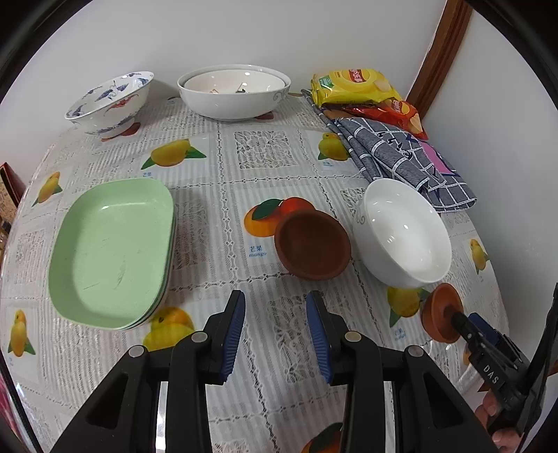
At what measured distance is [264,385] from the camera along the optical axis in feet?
0.488

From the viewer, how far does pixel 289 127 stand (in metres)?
0.333

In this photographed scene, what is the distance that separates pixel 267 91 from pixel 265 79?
5.23 inches

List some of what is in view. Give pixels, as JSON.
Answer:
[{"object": "blue-patterned bowl", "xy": [111, 101]}, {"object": "wide white bowl", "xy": [233, 92]}]

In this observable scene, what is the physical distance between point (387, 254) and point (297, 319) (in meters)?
0.095

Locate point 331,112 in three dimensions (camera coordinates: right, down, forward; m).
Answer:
(0.114, -0.266, 0.370)

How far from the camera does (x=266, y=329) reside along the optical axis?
0.173m

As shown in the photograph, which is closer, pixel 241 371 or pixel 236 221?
pixel 241 371

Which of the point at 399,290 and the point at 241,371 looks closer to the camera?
the point at 241,371

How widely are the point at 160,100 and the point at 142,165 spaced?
24.7 cm

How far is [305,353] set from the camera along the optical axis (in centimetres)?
16.7

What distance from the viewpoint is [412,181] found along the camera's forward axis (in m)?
0.223

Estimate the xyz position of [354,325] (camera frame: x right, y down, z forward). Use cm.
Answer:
(7.6, 8.0, 18.5)

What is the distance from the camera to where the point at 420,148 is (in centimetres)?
31.5

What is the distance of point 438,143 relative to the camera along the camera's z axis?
45.1cm

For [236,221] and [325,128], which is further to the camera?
[325,128]

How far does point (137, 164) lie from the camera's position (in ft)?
0.757

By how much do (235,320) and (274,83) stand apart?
40.7cm
